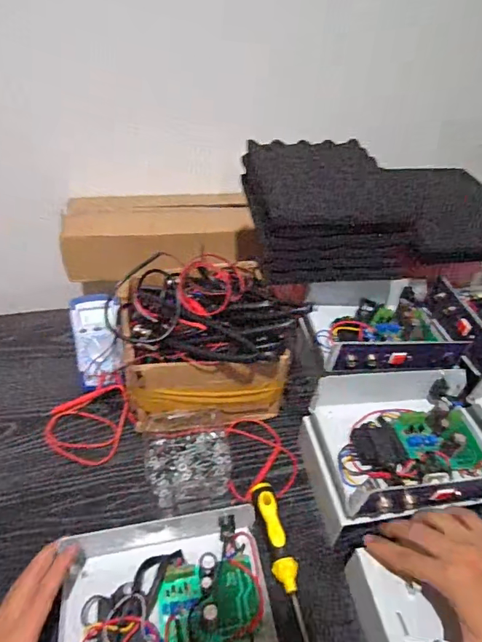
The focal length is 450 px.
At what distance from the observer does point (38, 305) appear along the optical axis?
3.503 feet

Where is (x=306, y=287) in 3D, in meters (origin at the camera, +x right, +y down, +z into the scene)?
(0.102, -0.052, 0.698)

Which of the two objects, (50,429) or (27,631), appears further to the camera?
(50,429)

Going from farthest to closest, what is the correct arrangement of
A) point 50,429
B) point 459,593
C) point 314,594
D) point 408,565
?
point 50,429 > point 314,594 > point 408,565 > point 459,593

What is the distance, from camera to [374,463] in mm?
506

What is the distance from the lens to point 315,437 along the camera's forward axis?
547 millimetres

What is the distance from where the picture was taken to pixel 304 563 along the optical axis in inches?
19.64

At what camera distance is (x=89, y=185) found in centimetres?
96.4

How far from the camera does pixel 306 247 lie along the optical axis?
68.1 centimetres

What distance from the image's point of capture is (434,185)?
67.8 centimetres

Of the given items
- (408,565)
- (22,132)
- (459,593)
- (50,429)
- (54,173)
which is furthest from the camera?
(54,173)

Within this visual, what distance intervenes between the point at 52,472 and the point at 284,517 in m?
0.297

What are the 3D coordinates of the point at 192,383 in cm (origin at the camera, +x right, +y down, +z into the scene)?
(-6.0, 7.7, 56.1)

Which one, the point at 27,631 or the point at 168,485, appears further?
the point at 168,485

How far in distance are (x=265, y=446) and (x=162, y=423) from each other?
0.142 metres

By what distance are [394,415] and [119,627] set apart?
37.6cm

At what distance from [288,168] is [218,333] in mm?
338

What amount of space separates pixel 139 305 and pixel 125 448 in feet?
0.620

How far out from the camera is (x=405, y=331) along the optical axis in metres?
0.675

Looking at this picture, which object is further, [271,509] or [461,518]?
[271,509]

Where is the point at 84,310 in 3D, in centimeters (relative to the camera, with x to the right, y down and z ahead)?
(-23.0, -1.5, 66.0)

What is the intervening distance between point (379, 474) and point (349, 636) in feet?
0.519

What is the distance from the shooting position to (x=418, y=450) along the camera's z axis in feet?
1.694
